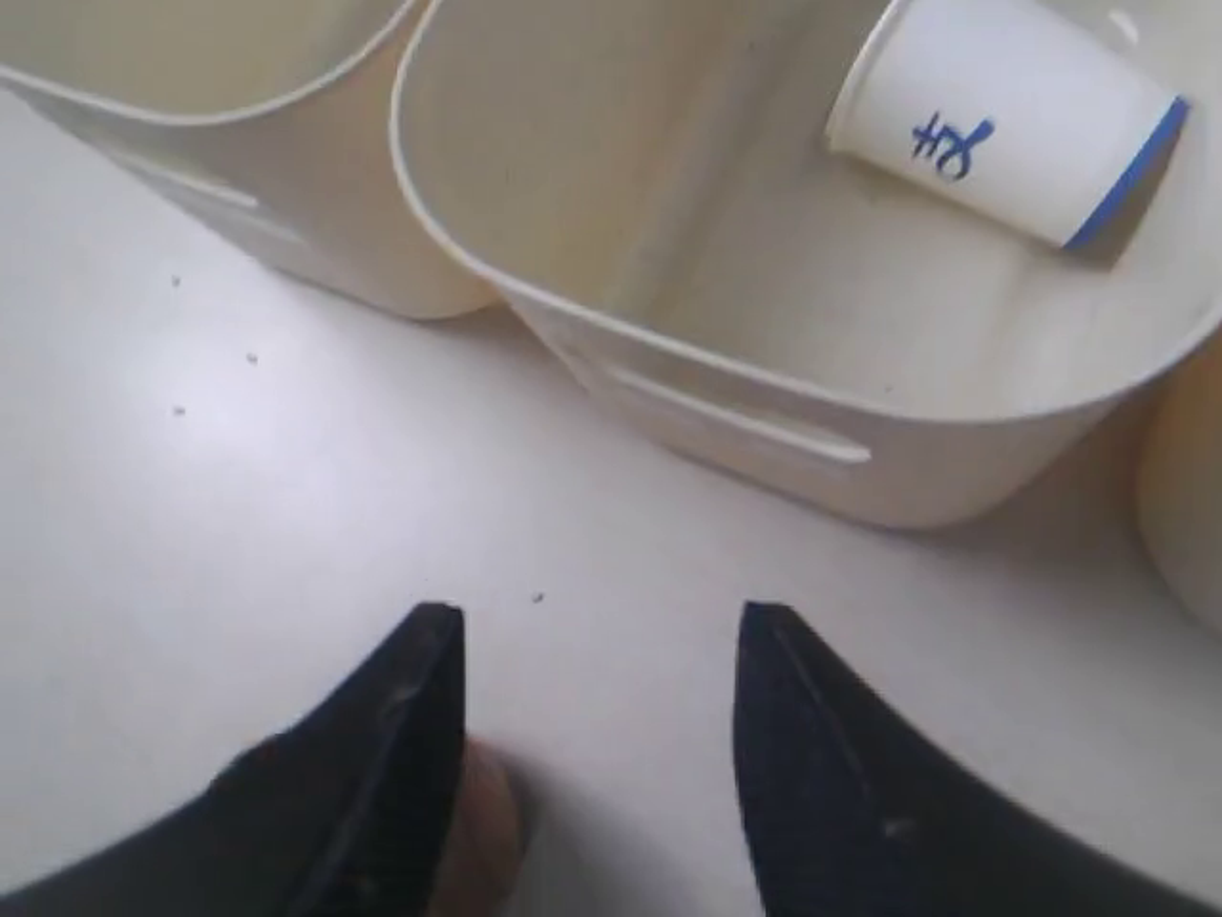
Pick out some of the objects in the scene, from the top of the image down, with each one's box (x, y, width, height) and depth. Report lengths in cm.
beige plastic bin: [0, 0, 495, 319], 22.2 cm
white paper cup: [827, 0, 363, 250], 27.0 cm
beige plastic bin: [391, 0, 831, 527], 34.3 cm
beige plastic bin: [1138, 338, 84, 294], 23.0 cm
brown round object: [428, 739, 95, 178], 24.2 cm

